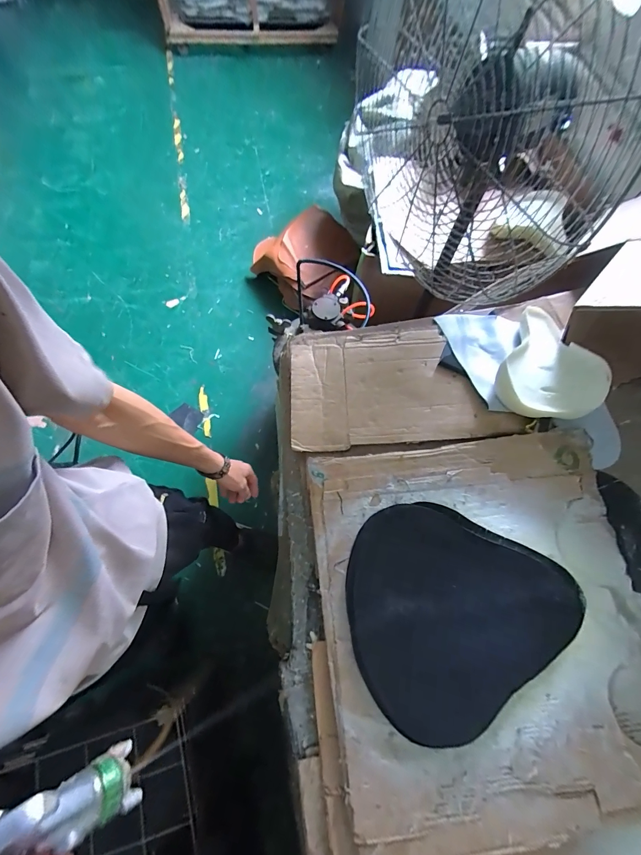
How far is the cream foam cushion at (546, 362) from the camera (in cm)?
67.4
